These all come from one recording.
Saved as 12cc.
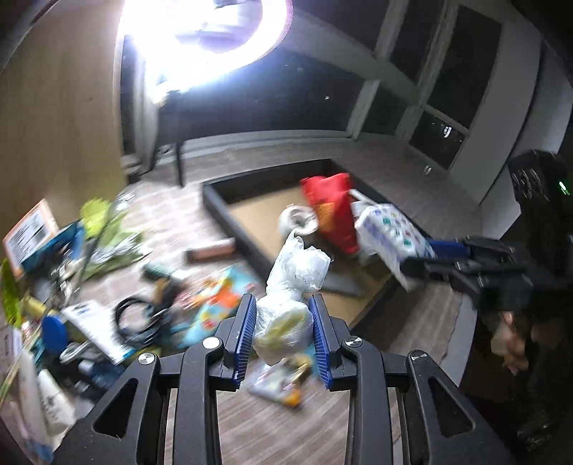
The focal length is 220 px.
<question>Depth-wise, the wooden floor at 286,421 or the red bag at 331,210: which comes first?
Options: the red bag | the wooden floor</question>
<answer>the wooden floor</answer>
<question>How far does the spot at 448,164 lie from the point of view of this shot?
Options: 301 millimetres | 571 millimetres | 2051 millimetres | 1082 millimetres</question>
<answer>1082 millimetres</answer>
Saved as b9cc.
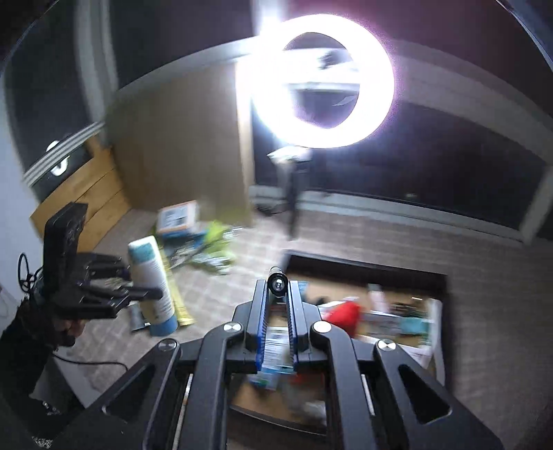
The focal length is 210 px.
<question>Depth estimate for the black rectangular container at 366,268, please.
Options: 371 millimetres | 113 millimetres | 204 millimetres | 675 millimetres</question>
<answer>371 millimetres</answer>
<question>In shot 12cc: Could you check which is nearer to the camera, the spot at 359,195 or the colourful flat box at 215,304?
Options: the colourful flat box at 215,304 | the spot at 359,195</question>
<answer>the colourful flat box at 215,304</answer>
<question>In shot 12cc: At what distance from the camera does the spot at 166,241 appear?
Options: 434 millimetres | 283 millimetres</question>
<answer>283 millimetres</answer>
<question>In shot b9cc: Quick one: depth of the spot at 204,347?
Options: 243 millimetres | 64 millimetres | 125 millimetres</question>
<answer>64 millimetres</answer>
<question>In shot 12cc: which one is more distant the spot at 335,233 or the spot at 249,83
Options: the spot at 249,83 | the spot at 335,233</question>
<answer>the spot at 249,83</answer>
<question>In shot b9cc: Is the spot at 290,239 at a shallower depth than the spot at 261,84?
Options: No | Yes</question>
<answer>No</answer>
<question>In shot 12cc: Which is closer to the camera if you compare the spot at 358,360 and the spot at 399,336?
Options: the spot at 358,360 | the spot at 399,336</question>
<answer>the spot at 358,360</answer>
